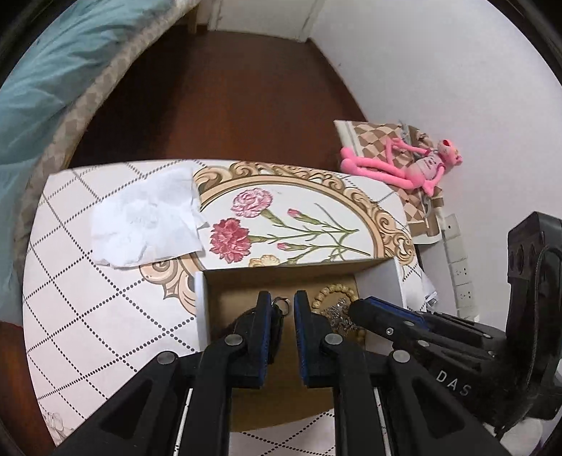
Q: Check which of the spot at (255, 340) and the spot at (467, 227) is farther from the camera.
A: The spot at (467, 227)
Q: Quick one: the spot at (244, 124) nearer the lens than the spot at (296, 269)? (yes/no)
A: No
Q: In the actual world, the spot at (296, 269) is how far from the spot at (320, 192) in cm?
A: Approx. 14.4 centimeters
Q: Which is the far one, the spot at (307, 107) or the spot at (129, 194)?
A: The spot at (307, 107)
Q: Camera-to-spot at (320, 192) range in cm?
A: Approx. 28.6 centimeters
Q: need distance the spot at (255, 340) to the spot at (467, 227)
In cm, please.
A: Approx. 83.8 centimeters
